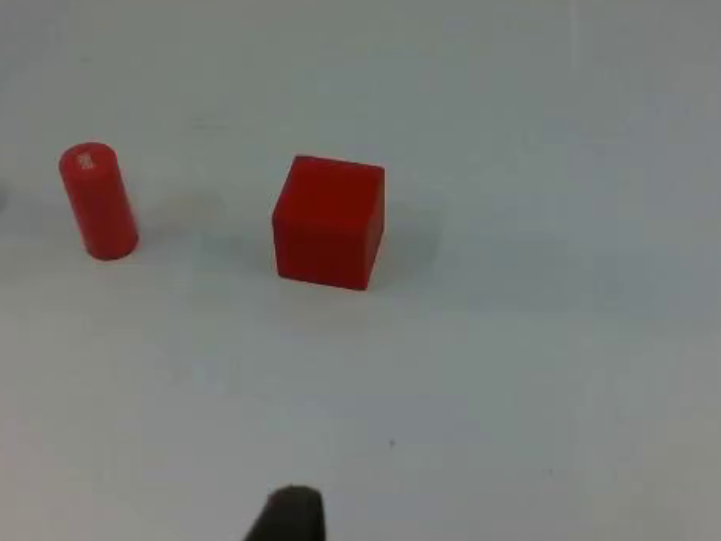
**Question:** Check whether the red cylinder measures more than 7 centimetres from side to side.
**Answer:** no

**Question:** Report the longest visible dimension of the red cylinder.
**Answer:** 6.5 centimetres

